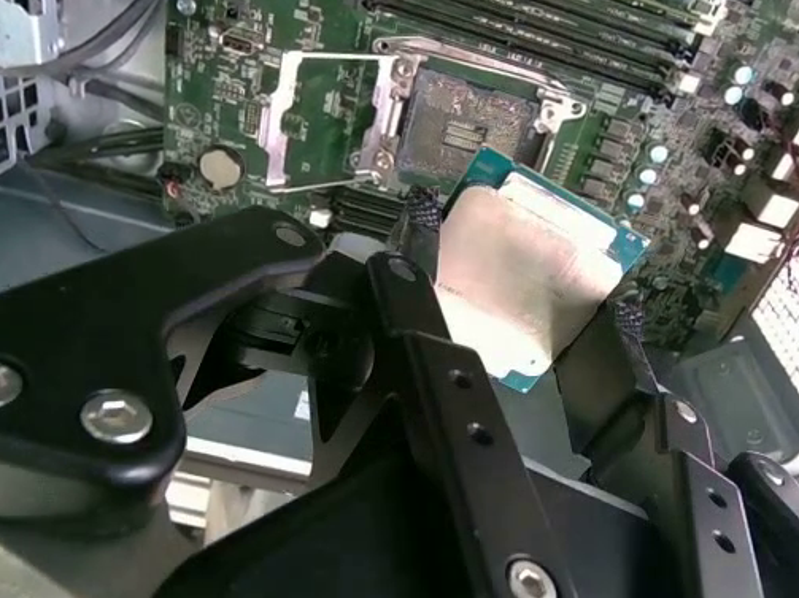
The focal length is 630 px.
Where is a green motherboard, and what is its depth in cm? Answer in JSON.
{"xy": [342, 75], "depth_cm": 29.2}
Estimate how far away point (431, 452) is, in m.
0.07
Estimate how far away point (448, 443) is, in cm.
7.4
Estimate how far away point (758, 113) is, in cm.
28.5
